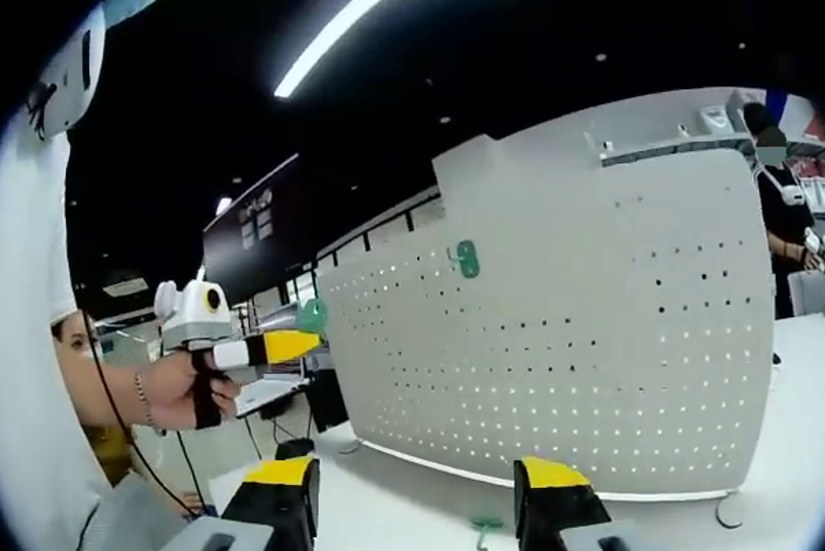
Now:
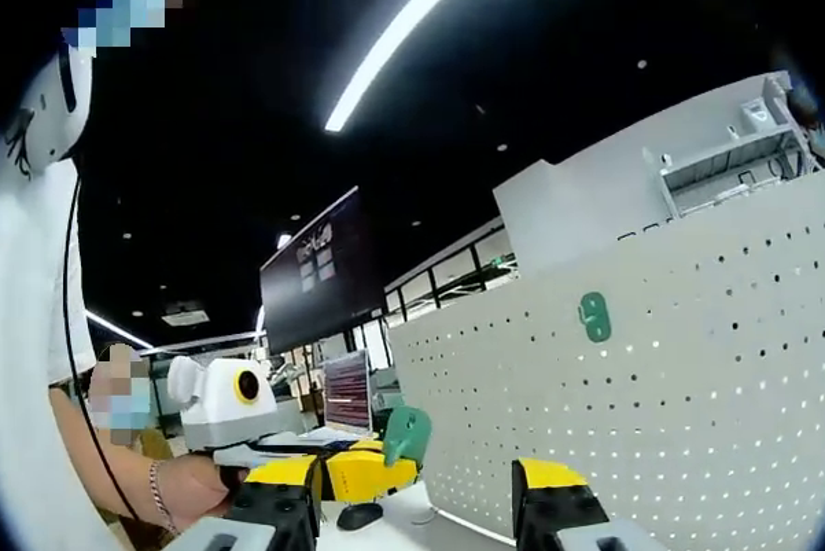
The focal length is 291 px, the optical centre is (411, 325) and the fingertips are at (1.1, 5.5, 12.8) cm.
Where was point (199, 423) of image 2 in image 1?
[178, 325]
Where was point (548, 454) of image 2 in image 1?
[459, 392]
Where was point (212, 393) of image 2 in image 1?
[189, 300]
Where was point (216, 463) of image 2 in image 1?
[189, 350]
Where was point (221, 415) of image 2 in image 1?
[195, 317]
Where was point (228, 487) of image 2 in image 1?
[197, 370]
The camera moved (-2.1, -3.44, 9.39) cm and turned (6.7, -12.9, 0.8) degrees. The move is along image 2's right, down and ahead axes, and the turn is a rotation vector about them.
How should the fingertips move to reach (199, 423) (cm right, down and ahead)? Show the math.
Same point in image 1: (178, 325)
Lens distortion: too large to triangulate
Estimated depth ≈ 14.9 cm
Right of the camera ≈ -14.2 cm
Down from the camera ≈ 6.6 cm
Offset = (right, down, depth) - fingertips = (-14.2, 6.6, 14.9) - (1.1, 5.5, 12.8) = (-15.3, 1.1, 2.1) cm
Would closing now pinch that exact spot? no
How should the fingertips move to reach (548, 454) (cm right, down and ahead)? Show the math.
Same point in image 1: (459, 392)
Lens distortion: too large to triangulate
Estimated depth ≈ 27.9 cm
Right of the camera ≈ 15.4 cm
Down from the camera ≈ 14.5 cm
Offset = (right, down, depth) - fingertips = (15.4, 14.5, 27.9) - (1.1, 5.5, 12.8) = (14.3, 9.0, 15.1) cm
Would closing now pinch that exact spot? no
